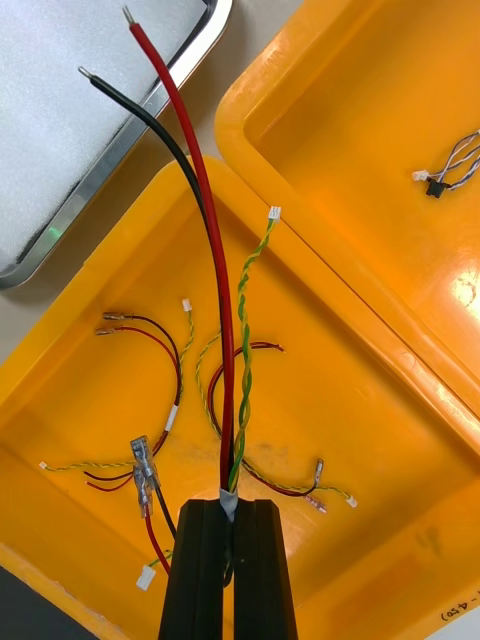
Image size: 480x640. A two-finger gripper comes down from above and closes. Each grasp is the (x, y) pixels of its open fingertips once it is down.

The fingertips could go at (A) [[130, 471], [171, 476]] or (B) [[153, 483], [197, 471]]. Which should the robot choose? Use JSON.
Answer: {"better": "A", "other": "finger_hits_object"}

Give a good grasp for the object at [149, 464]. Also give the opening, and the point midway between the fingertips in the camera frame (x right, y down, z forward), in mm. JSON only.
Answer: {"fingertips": [[129, 459], [176, 462]], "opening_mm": 37, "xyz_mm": [-62, 110, 308]}

